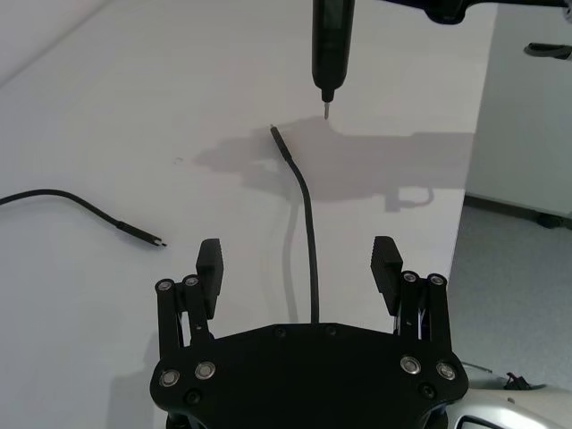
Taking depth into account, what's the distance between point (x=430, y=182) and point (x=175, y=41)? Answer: My estimate is 0.357 m.
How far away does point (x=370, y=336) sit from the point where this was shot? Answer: 0.113 m.
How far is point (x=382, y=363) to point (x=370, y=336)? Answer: About 0.010 m, straight-line.
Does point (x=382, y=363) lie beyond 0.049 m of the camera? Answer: Yes.
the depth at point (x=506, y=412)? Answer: Roughly 0.631 m from the viewpoint.
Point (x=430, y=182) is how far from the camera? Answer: That's 0.298 m.
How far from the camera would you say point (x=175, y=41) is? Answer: Depth: 0.443 m.
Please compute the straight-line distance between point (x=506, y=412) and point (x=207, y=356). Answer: Roughly 0.743 m in a straight line.
